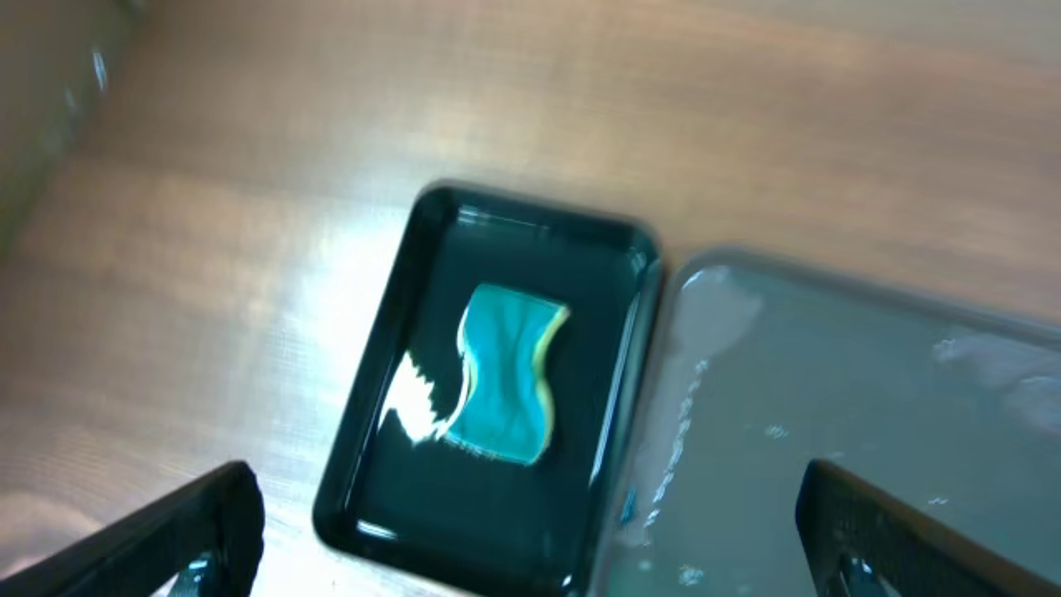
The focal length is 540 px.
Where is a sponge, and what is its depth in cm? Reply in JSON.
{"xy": [506, 373], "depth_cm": 36.6}
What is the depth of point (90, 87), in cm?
49.1
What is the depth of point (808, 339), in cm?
38.9
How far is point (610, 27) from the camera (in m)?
0.471
